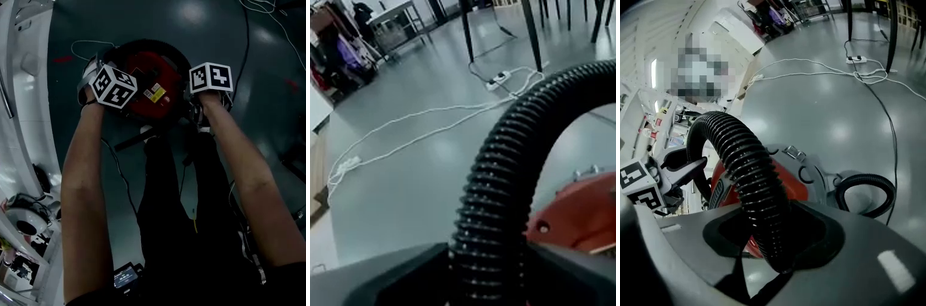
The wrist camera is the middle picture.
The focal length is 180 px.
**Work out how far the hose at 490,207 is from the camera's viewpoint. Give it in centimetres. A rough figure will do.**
9

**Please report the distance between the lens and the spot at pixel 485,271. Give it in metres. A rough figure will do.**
0.08

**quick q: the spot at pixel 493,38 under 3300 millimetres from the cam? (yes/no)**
Yes

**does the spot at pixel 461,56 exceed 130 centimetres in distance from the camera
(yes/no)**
Yes

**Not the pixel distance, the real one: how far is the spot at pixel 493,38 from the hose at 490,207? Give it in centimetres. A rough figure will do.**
215

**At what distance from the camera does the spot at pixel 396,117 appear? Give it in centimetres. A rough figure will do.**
142

